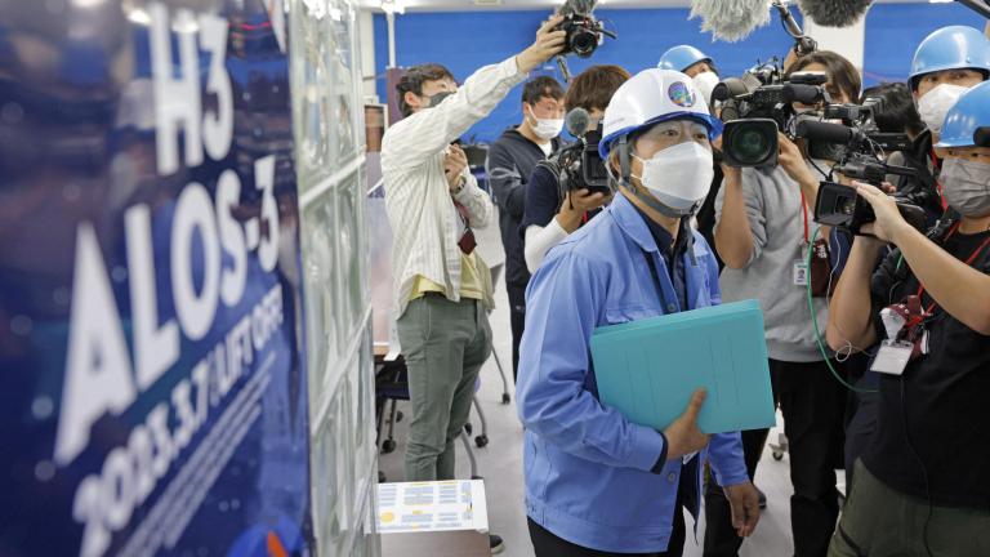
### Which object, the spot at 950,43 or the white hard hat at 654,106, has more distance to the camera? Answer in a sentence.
The spot at 950,43 is the more distant one.

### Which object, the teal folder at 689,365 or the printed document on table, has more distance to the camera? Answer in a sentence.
The printed document on table is the more distant one.

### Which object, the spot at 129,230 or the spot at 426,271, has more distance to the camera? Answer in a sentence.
The spot at 426,271 is the more distant one.

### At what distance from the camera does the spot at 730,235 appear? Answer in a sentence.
It's 3.13 metres away.

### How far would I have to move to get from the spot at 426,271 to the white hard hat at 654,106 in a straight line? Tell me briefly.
1.09 metres or so.

